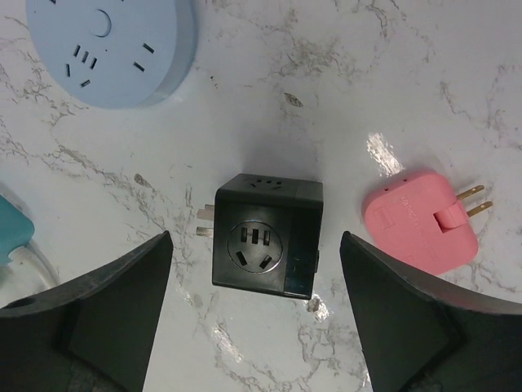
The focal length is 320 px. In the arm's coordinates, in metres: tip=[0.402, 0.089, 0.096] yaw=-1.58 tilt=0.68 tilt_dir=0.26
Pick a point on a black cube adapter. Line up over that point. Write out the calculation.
Black cube adapter: at (267, 234)
Where the gripper would land: (265, 226)
Gap right in the image ≈ 0.002 m
Gap up in the image ≈ -0.005 m
Image right, in the arm's axes = (cos(yaw), sin(yaw)) = (cos(-1.58), sin(-1.58)) = (-0.009, -1.000)
Image up, in the arm's axes = (-sin(yaw), cos(yaw)) = (1.000, -0.009)
Move = gap right × image right + gap up × image up = 0.002 × (-0.009, -1.000) + (-0.005) × (1.000, -0.009) = (-0.005, -0.002) m
Target = tip + move = (0.402, 0.089) + (-0.005, -0.002) = (0.397, 0.087) m
Distance to move = √((-0.005)² + (-0.002)²) = 0.005 m
Already lined up (within 0.02 m)? 0.005 < 0.02, so yes
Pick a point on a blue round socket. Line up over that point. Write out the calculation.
Blue round socket: at (110, 49)
Where the gripper would land: (265, 226)
Gap right in the image ≈ -0.100 m
Gap up in the image ≈ 0.099 m
Image right, in the arm's axes = (cos(yaw), sin(yaw)) = (cos(-1.58), sin(-1.58)) = (-0.009, -1.000)
Image up, in the arm's axes = (-sin(yaw), cos(yaw)) = (1.000, -0.009)
Move = gap right × image right + gap up × image up = -0.100 × (-0.009, -1.000) + 0.099 × (1.000, -0.009) = (0.100, 0.099) m
Target = tip + move = (0.402, 0.089) + (0.100, 0.099) = (0.502, 0.188) m
Distance to move = √(0.100² + 0.099²) = 0.141 m
Already lined up (within 0.02 m)? 0.141 ≥ 0.02, so no
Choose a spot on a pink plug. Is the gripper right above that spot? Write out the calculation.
Pink plug: at (420, 220)
Where the gripper would land: (265, 226)
Gap right in the image ≈ 0.090 m
Gap up in the image ≈ -0.006 m
Image right, in the arm's axes = (cos(yaw), sin(yaw)) = (cos(-1.58), sin(-1.58)) = (-0.009, -1.000)
Image up, in the arm's axes = (-sin(yaw), cos(yaw)) = (1.000, -0.009)
Move = gap right × image right + gap up × image up = 0.090 × (-0.009, -1.000) + (-0.006) × (1.000, -0.009) = (-0.007, -0.090) m
Target = tip + move = (0.402, 0.089) + (-0.007, -0.090) = (0.395, -0.001) m
Distance to move = √((-0.007)² + (-0.090)²) = 0.090 m
Lined up (within 0.02 m)? 0.090 ≥ 0.02, so no
